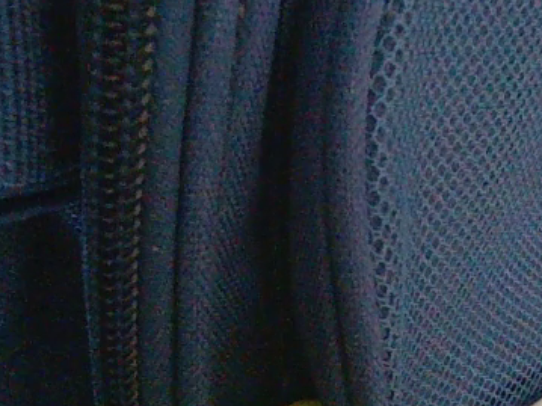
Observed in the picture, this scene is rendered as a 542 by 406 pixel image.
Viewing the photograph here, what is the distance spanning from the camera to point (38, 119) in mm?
71

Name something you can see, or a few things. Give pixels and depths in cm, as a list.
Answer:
- zipper (123, 160): 7.0 cm

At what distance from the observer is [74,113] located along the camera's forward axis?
0.074 metres

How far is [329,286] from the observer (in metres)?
0.075

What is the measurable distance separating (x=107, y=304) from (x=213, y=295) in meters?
0.013

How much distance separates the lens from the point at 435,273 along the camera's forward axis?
9.1cm

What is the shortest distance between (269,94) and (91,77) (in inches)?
0.85

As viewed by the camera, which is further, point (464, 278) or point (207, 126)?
point (464, 278)

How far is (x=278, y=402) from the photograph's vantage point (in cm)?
9.2

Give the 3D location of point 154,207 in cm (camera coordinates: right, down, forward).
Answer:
(-1.4, 0.1, 7.2)

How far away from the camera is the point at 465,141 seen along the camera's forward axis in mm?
88

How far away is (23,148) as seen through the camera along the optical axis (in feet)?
0.230

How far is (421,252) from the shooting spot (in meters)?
0.088

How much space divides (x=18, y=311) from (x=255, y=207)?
0.115 feet

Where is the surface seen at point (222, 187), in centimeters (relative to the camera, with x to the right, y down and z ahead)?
(-0.6, -0.2, 7.6)

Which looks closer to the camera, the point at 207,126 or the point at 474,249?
the point at 207,126
